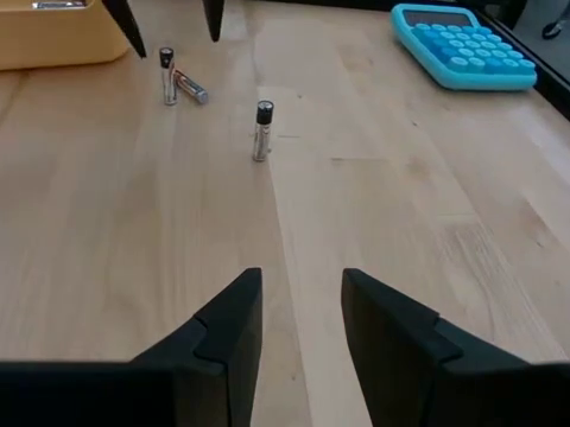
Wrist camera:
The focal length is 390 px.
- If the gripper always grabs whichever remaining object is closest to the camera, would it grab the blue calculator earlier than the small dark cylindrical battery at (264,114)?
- no
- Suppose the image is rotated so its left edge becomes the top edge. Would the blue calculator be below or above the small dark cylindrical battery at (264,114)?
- below
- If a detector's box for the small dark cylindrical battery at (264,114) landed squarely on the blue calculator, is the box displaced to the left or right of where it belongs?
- right
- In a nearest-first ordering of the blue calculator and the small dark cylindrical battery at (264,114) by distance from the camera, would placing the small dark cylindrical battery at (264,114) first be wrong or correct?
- correct
